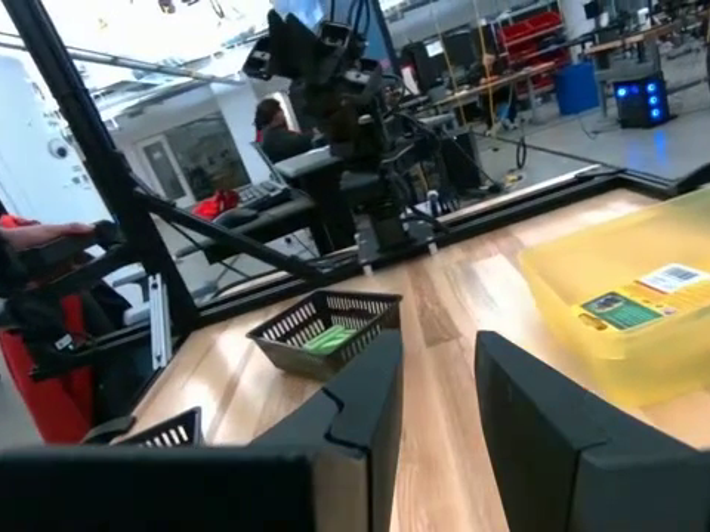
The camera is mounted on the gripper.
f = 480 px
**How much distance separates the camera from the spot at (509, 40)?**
Estimated at 4.86 metres.

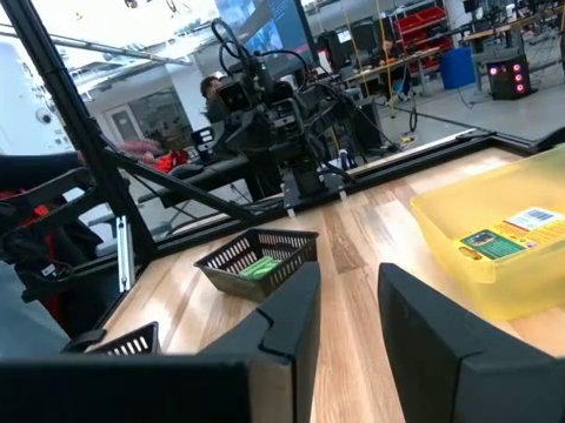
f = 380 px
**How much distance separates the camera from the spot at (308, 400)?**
Estimated at 0.08 metres.

